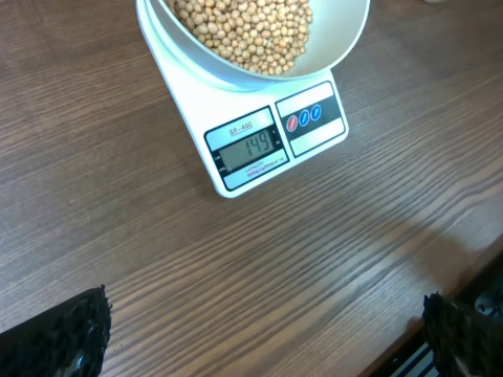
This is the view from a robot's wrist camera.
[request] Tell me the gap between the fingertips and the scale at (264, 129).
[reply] Looks like 227 mm.
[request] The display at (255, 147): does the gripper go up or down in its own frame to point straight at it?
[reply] It's down in the gripper's frame.
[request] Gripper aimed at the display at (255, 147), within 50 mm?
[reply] yes
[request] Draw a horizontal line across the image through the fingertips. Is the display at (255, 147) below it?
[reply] No.
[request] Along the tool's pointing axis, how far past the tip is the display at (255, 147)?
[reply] About 217 mm.
